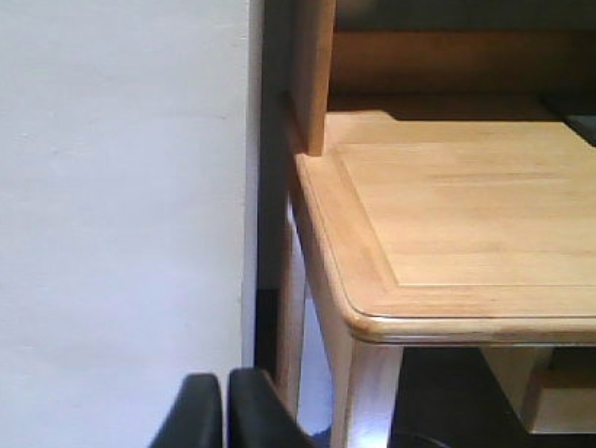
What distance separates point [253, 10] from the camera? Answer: I'd say 683 millimetres.
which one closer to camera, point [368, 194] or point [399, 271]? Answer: Point [399, 271], I think.
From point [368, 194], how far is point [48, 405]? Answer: That's roughly 484 millimetres.
